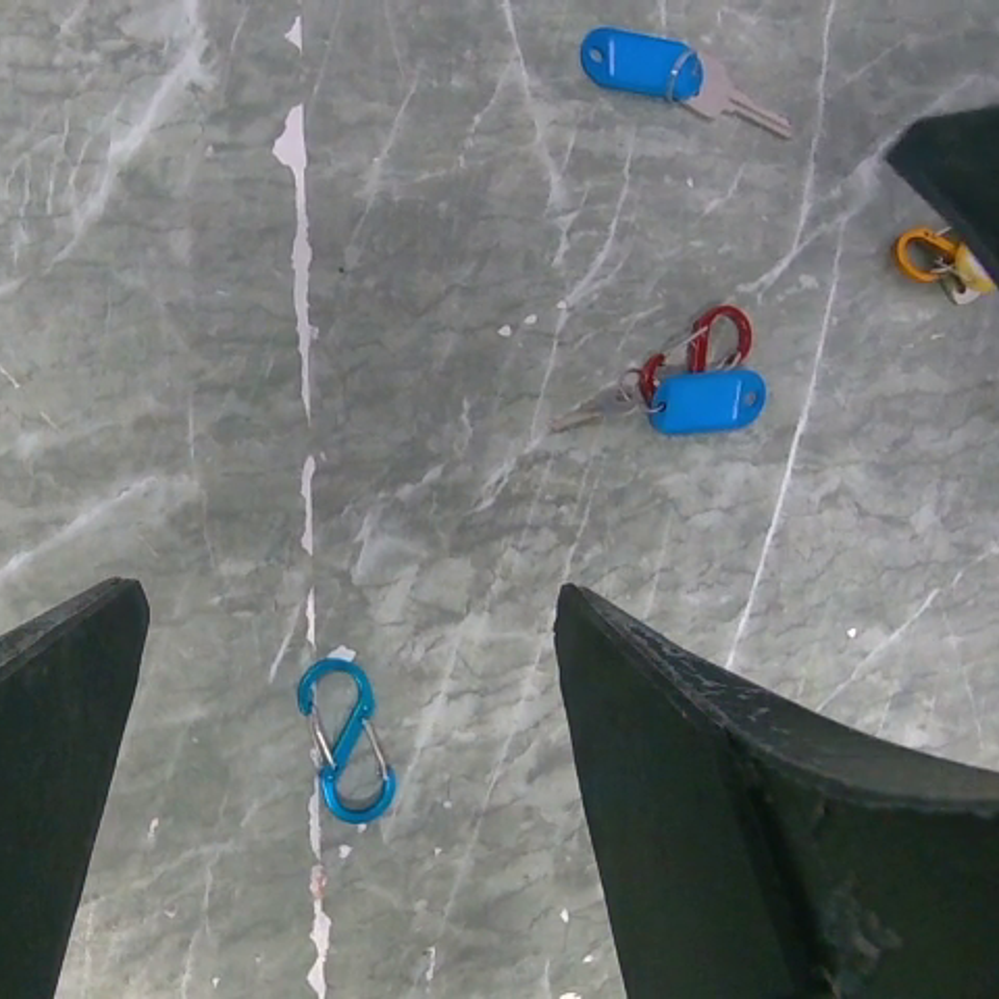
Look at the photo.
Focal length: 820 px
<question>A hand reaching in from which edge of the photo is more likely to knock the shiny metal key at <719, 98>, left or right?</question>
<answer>right</answer>
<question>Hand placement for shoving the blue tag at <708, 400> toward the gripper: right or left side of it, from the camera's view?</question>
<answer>right</answer>
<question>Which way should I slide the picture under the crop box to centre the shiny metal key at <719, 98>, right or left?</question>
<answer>left</answer>
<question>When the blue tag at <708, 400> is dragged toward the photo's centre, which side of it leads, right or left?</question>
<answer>left</answer>
